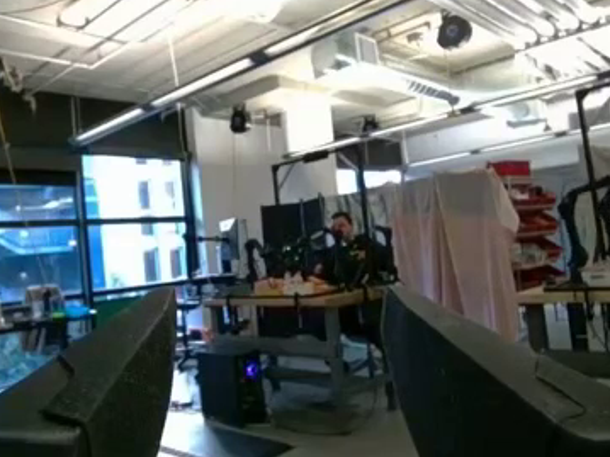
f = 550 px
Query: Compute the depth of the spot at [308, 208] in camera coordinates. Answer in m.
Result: 3.527 meters
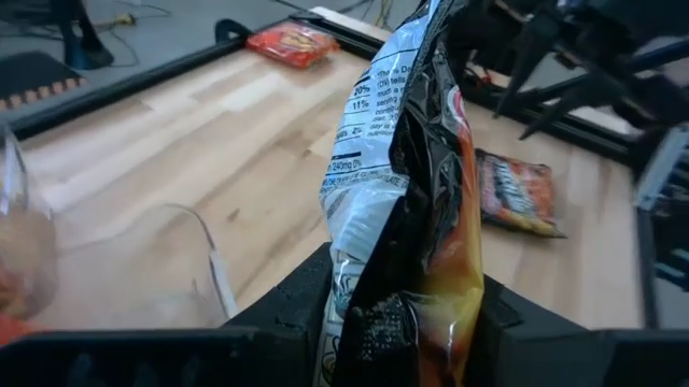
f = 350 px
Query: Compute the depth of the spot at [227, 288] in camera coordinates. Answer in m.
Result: 0.338 meters
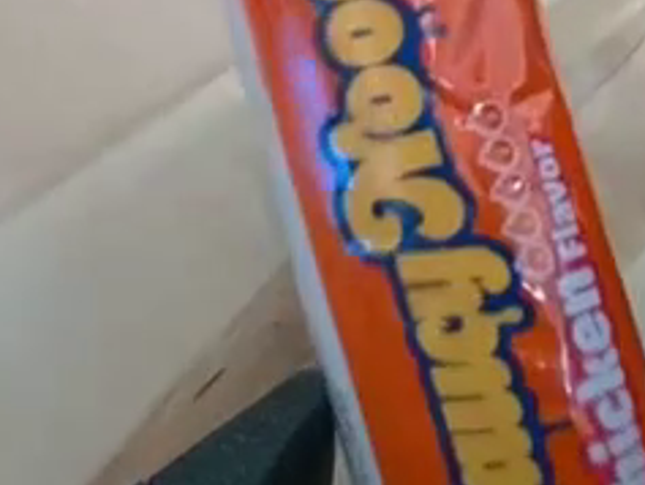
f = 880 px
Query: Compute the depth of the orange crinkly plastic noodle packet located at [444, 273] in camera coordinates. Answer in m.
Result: 0.075 meters
